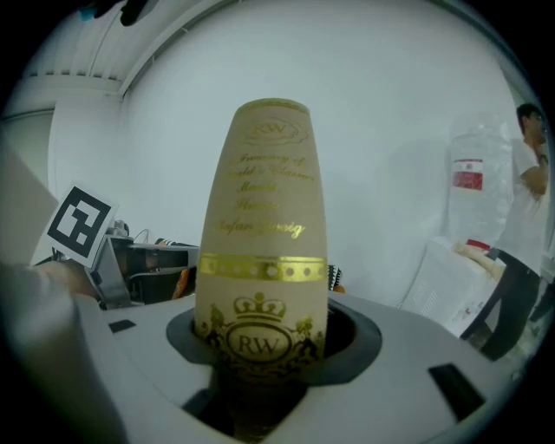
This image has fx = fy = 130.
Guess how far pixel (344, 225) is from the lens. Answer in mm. 519 mm
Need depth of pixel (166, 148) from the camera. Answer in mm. 708 mm
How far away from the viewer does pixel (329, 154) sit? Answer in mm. 464 mm
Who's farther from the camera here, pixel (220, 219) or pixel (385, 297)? pixel (385, 297)
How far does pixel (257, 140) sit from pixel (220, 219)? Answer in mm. 50 mm
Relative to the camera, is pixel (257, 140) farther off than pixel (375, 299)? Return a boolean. false
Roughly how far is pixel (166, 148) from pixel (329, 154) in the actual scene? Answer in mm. 1081 mm
